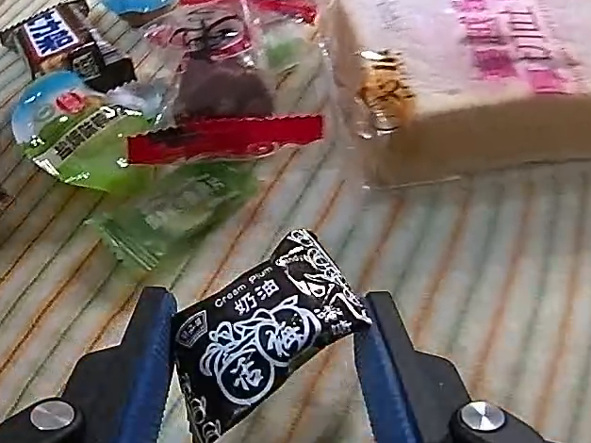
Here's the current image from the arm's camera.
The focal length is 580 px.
Q1. What is the length of the black packet at pixel <238, 342> at its widest or tallest, whichever is longer?
A1. 3.9 cm

Q2. What is the length of the green package at pixel <190, 197> at its widest or tallest, whichever is longer?
A2. 4.7 cm

Q3. checking depth order, the black packet at pixel <238, 342> or the green package at pixel <190, 197> nearer the camera?
A3. the black packet

Q4. Kindly provide the distance between the green package at pixel <190, 197> and the black packet at pixel <238, 342>.
A4. 6.6 cm

